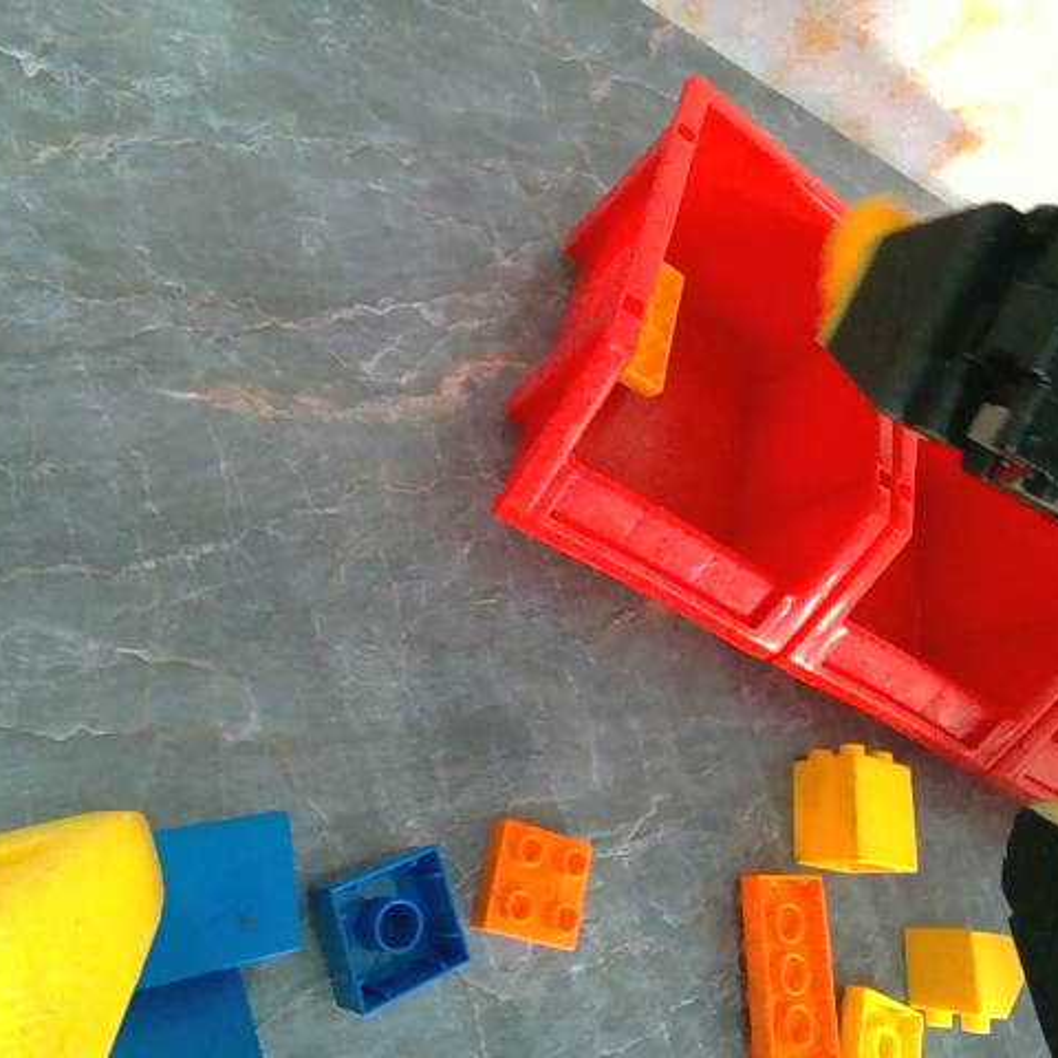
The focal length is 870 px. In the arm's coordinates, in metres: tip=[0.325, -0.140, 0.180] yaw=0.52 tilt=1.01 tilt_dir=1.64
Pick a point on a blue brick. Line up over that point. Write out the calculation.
Blue brick: pixel (389, 931)
Where the gripper would land: (241, 883)
Error right in the image ≈ 0.045 m
Error up in the image ≈ -0.011 m
Image right, in the arm's axes = (cos(yaw), sin(yaw)) = (cos(0.52), sin(0.52)) = (0.868, 0.497)
Image up, in the arm's axes = (-sin(yaw), cos(yaw)) = (-0.497, 0.868)
Move = error right * image right + error up * image up = 0.045 * (0.868, 0.497) + (-0.011) * (-0.497, 0.868) = (0.045, 0.013) m
New position = tip + move = (0.325, -0.140) + (0.045, 0.013) = (0.370, -0.127) m
Distance to move = sqrt(0.045^2 + 0.013^2) = 0.047 m
Already lined up (within 0.02 m)? 0.047 >= 0.02, so no
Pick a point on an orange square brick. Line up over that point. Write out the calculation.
Orange square brick: pixel (536, 882)
Where the gripper would land: (241, 883)
Error right in the image ≈ 0.092 m
Error up in the image ≈ 0.002 m
Image right, in the arm's axes = (cos(yaw), sin(yaw)) = (cos(0.52), sin(0.52)) = (0.868, 0.497)
Image up, in the arm's axes = (-sin(yaw), cos(yaw)) = (-0.497, 0.868)
Move = error right * image right + error up * image up = 0.092 * (0.868, 0.497) + 0.002 * (-0.497, 0.868) = (0.079, 0.047) m
New position = tip + move = (0.325, -0.140) + (0.079, 0.047) = (0.404, -0.093) m
Distance to move = sqrt(0.079^2 + 0.047^2) = 0.092 m
Already lined up (within 0.02 m)? 0.092 >= 0.02, so no
